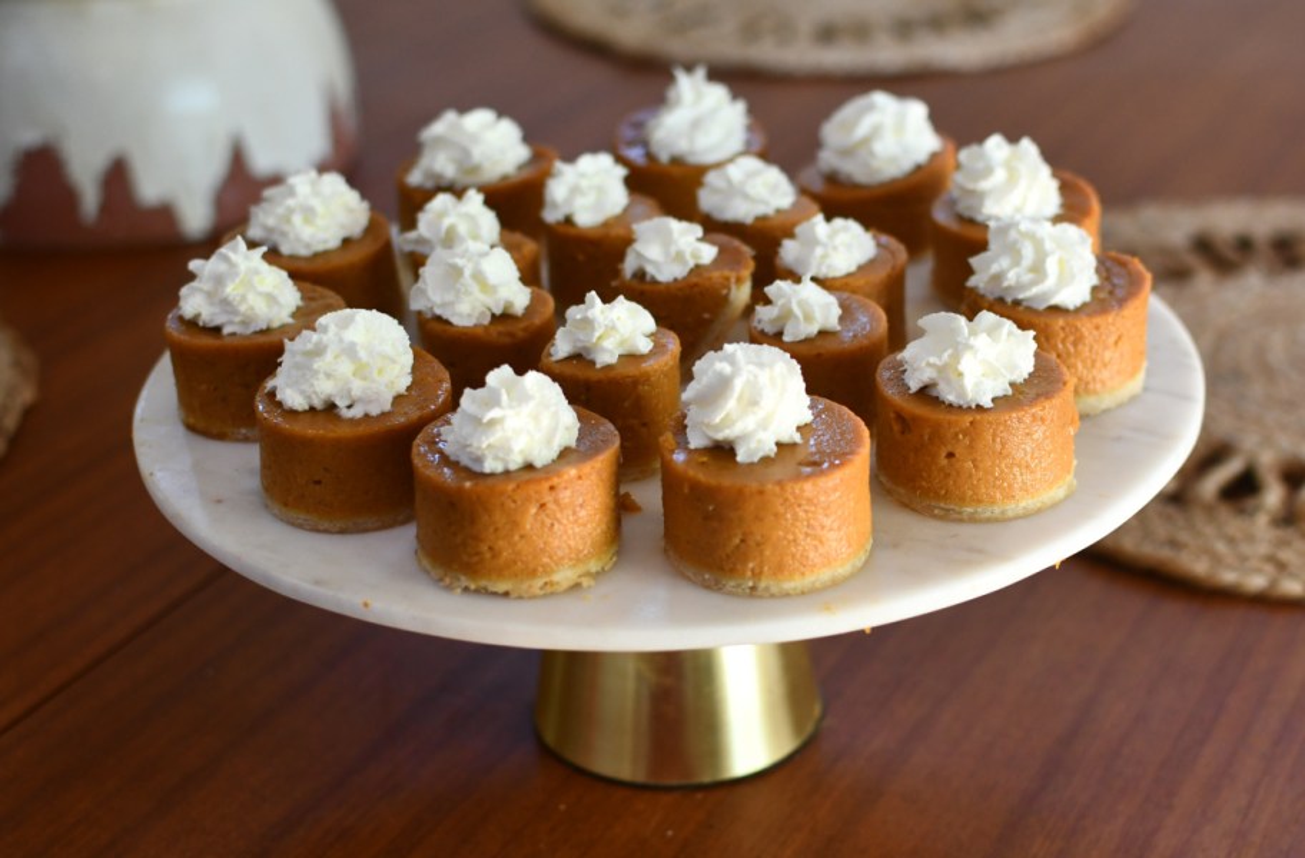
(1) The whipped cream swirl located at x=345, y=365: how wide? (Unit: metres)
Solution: Looks like 0.038 m.
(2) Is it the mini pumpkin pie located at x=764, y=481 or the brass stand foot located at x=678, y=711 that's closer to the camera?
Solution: The mini pumpkin pie sits closer.
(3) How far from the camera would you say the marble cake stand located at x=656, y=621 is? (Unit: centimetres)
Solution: I'd say 62.0 cm.
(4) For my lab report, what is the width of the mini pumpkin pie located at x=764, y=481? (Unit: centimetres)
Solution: Probably around 5.2 cm.
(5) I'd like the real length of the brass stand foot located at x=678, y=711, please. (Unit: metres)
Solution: That's around 0.082 m.
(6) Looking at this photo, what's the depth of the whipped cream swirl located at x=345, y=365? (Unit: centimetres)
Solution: Depth: 66.7 cm.
